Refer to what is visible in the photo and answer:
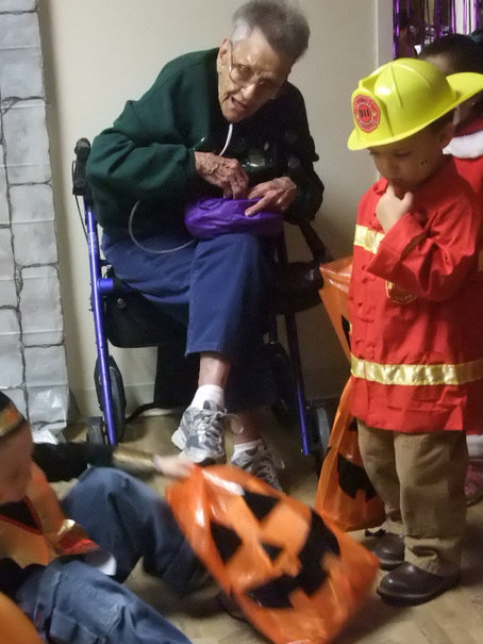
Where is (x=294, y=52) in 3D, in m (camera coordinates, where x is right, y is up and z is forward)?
(0.12, 0.62, 2.63)

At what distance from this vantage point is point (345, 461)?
2376 mm

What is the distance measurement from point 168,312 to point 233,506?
3.00ft

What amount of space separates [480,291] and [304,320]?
1328mm

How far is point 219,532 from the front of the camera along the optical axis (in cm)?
203

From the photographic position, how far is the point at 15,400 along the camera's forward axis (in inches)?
131

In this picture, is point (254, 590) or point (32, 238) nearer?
point (254, 590)

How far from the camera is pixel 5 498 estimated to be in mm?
1822

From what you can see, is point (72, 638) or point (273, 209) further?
point (273, 209)

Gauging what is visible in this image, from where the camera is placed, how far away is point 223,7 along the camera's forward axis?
3.25 meters

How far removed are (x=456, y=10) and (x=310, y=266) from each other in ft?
3.33

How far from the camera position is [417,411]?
6.84 feet

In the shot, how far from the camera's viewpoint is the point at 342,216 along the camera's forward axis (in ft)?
11.3

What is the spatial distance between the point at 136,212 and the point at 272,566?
1.13m

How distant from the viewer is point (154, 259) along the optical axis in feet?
9.13

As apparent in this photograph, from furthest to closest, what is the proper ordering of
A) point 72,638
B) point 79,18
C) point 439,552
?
point 79,18, point 439,552, point 72,638

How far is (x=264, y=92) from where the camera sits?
8.77 ft

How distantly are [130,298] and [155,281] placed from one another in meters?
0.14

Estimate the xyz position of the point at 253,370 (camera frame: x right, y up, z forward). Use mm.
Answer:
(30, -123, 2767)

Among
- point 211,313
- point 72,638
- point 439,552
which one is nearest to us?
point 72,638

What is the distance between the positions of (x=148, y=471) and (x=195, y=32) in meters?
1.61

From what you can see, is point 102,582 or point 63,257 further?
point 63,257

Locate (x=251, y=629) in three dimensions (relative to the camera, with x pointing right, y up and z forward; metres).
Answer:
(0.02, -0.59, 2.07)
